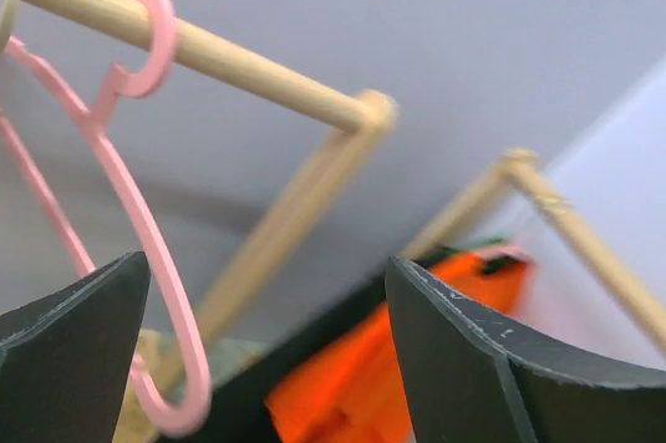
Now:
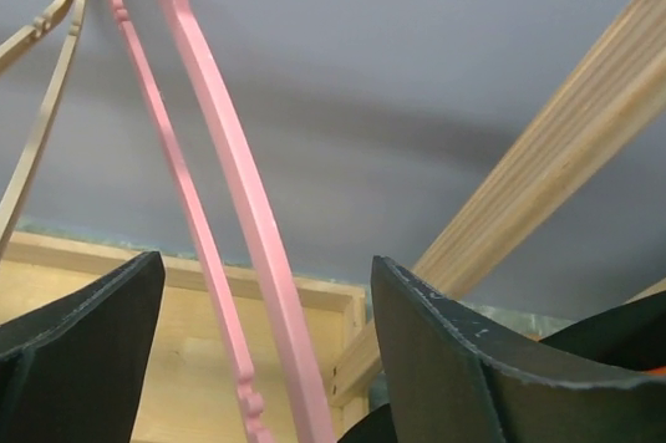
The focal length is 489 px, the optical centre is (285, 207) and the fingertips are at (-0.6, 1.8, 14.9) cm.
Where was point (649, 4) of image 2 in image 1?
[326, 153]
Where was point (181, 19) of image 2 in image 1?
[103, 142]
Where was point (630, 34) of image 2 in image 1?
[318, 166]
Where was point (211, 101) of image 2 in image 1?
[131, 197]
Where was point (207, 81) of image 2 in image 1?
[128, 184]
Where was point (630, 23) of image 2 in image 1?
[318, 160]
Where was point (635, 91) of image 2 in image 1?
[319, 193]
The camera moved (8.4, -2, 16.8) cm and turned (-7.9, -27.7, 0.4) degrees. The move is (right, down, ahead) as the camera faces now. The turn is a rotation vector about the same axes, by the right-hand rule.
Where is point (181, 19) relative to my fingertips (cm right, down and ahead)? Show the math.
Match in image 1: (103, 142)
Lens distortion: small
With the camera's turn undone = (103, 142) rotated by (7.9, 27.7, -0.4) degrees = (346, 77)
Shift in x = 346 - 181 = 165 px
Pixels from centre = 346 - 285 = 61 px
Depth = (focal length · move right - pixels from centre · move ahead) / shift = (489 · 8.4 - 61 · 16.8) / 165 = (4107.6 - 1024.8) / 165 = 3082.8 / 165 = 18.7 cm
Right of the camera = (x - centre x) · depth / focal length = (181 - 285) · 18.7 / 489 = -4.0 cm
Down from the camera = (y - centre y) · depth / focal length = (19 - 207) · 18.7 / 489 = -7.2 cm
Offset = (right, down, depth) - fingertips = (-4.0, -7.2, 18.7) - (-0.6, 1.8, 14.9) = (-3.4, -9.0, 3.8) cm
Between the fingers? no
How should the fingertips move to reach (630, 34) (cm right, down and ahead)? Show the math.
Match in image 1: (318, 166)
Lens distortion: too large to triangulate
Depth ≈ 21.3 cm
Right of the camera ≈ 15.2 cm
Down from the camera ≈ -7.7 cm
Offset = (right, down, depth) - fingertips = (15.2, -7.7, 21.3) - (-0.6, 1.8, 14.9) = (15.8, -9.5, 6.4) cm
Between the fingers? no
